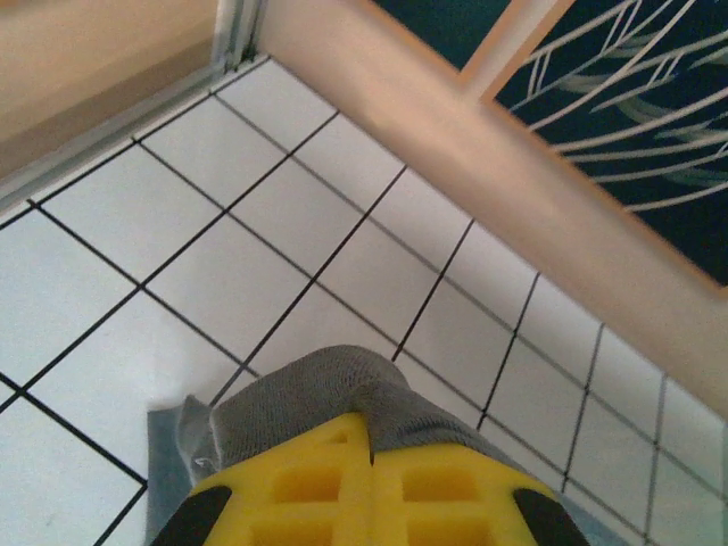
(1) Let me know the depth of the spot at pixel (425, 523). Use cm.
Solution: approximately 5.8 centimetres
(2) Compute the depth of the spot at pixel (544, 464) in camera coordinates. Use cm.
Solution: approximately 41.4 centimetres
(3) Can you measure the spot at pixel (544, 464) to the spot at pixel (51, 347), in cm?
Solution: approximately 41.5 centimetres
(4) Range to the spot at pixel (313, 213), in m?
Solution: approximately 0.438 metres
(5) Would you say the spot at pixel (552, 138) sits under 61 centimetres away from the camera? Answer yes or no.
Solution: yes
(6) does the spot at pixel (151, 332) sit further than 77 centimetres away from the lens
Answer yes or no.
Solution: no
